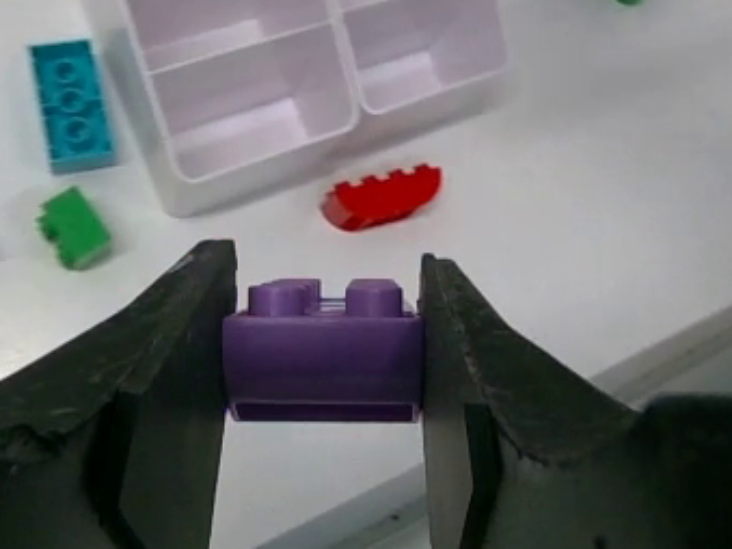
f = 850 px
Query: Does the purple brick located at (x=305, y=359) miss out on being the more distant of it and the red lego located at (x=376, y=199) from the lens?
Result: yes
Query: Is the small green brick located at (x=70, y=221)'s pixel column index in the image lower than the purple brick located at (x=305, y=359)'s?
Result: yes
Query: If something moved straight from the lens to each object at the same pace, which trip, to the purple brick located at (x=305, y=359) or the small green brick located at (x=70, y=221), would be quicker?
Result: the purple brick
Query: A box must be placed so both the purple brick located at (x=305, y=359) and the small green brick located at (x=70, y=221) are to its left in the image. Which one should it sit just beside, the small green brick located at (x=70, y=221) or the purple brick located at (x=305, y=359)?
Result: the purple brick
